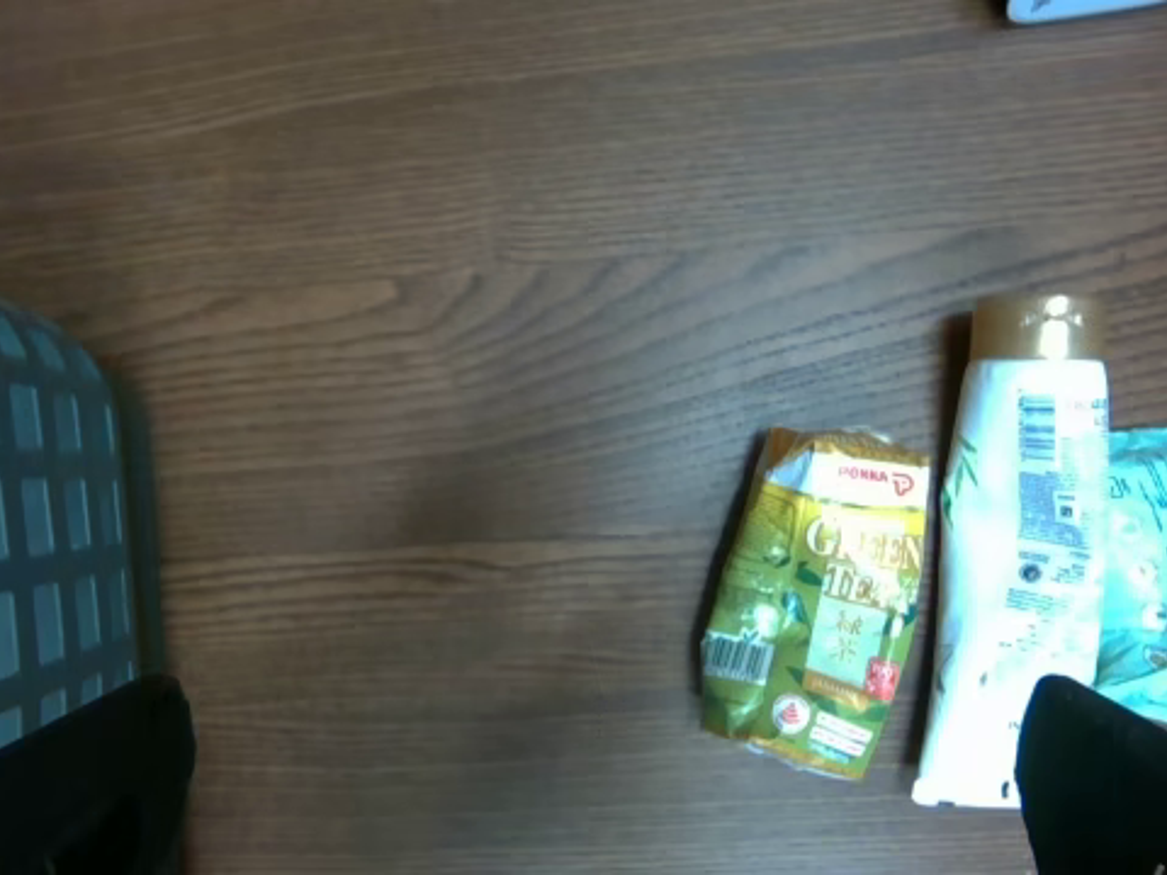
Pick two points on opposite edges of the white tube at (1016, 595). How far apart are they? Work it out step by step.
True size: about 20.4 cm
Endpoints: (996, 804), (1046, 297)
Apparent size = sqrt((1046 - 996)^2 + (804 - 297)^2) = 509 px
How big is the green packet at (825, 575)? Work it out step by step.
True size: about 12.8 cm
Endpoints: (771, 753), (869, 435)
Apparent size = sqrt((869 - 771)^2 + (753 - 435)^2) = 333 px
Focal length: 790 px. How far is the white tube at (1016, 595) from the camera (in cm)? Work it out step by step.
Depth = focal length * true size / apparent size = 790 * 20.4 / 509 = 31.7 cm
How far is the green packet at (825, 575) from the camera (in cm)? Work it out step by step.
Depth = focal length * true size / apparent size = 790 * 12.8 / 333 = 30.4 cm
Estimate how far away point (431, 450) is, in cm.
36.0
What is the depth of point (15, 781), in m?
0.069
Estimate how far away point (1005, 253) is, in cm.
35.0
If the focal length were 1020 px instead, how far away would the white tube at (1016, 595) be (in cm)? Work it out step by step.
Depth = focal length * true size / apparent size = 1020 * 20.4 / 509 = 40.9 cm
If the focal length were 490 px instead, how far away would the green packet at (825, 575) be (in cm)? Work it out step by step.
Depth = focal length * true size / apparent size = 490 * 12.8 / 333 = 18.8 cm
